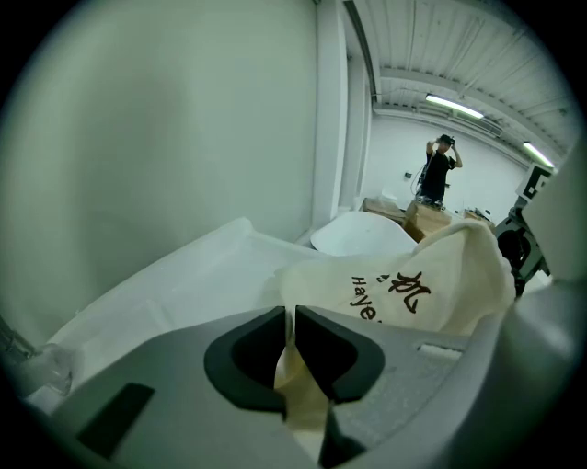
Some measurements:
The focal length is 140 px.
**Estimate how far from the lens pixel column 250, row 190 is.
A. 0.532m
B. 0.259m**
A.

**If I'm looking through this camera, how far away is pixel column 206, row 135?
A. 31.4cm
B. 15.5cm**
A.

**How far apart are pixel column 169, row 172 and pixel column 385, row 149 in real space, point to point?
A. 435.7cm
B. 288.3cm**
A.

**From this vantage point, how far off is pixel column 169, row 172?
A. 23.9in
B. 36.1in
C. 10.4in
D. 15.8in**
C.

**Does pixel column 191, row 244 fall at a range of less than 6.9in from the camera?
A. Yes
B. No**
B.

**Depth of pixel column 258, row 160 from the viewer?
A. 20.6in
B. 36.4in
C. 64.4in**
A.

